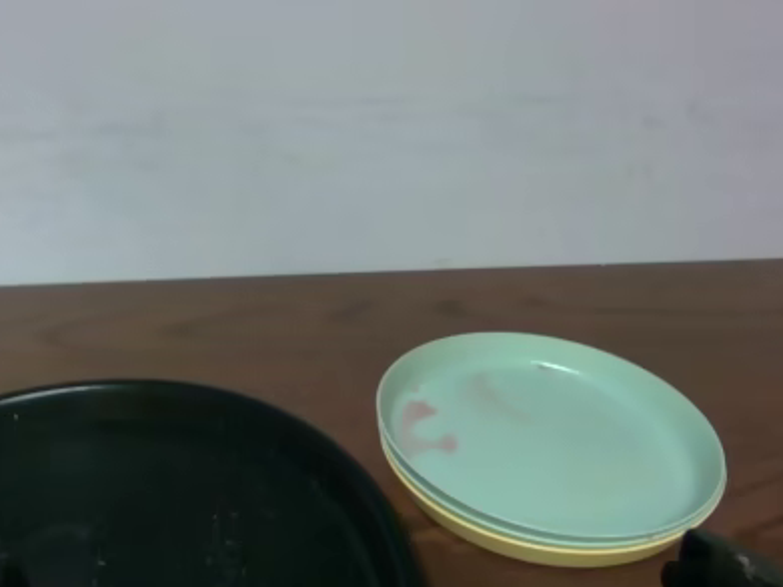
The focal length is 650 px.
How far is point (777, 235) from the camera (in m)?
0.623
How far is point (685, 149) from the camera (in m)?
0.579
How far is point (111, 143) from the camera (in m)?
0.551
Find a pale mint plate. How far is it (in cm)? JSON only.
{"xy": [541, 433], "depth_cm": 38.4}
